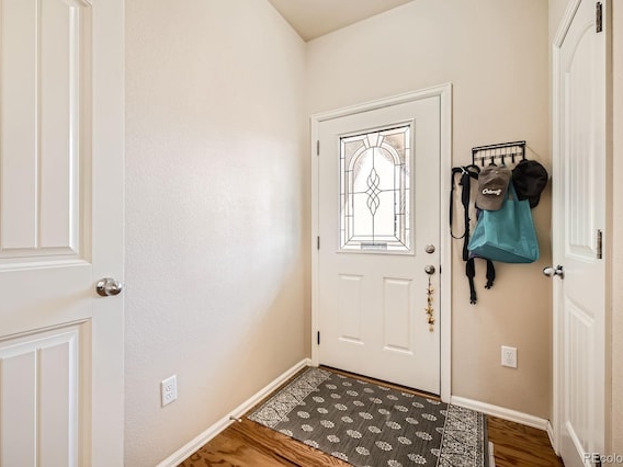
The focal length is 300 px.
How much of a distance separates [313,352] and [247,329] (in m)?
0.78

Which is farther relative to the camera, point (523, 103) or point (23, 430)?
point (523, 103)

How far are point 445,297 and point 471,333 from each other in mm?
255

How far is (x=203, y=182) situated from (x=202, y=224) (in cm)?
22

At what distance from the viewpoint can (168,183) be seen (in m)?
1.39

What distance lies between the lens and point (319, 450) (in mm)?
1503

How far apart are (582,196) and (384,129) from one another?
4.16 feet

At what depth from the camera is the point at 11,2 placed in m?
0.77

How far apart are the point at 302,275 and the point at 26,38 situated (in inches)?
79.7

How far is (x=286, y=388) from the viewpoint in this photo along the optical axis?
2.09 m

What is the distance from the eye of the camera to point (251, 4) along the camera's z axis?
192 cm

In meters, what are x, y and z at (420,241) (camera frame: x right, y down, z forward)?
(0.74, 0.06, 2.04)

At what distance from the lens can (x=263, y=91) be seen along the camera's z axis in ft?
6.66

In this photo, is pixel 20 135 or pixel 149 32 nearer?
pixel 20 135

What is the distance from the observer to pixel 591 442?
1.07 m

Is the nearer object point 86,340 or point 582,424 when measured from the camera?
point 86,340

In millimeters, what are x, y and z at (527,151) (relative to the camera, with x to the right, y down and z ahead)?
(1213, -460, 1714)

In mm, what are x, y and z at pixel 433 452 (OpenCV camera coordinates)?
(606, 1088, 1496)

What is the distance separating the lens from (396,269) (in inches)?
83.8

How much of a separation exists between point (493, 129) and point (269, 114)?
1422 mm

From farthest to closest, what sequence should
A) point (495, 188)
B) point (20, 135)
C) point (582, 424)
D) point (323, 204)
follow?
1. point (323, 204)
2. point (495, 188)
3. point (582, 424)
4. point (20, 135)

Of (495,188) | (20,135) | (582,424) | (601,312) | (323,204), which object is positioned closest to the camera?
(20,135)

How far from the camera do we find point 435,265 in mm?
1994
